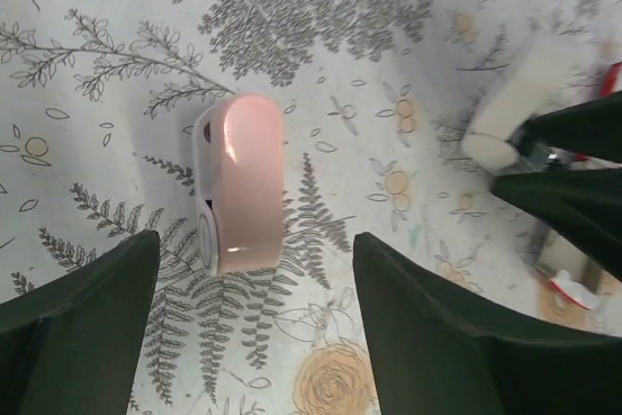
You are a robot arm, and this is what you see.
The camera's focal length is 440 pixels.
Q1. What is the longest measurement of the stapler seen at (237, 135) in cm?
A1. 6.1 cm.

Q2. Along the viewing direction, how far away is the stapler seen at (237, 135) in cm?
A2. 14.3 cm.

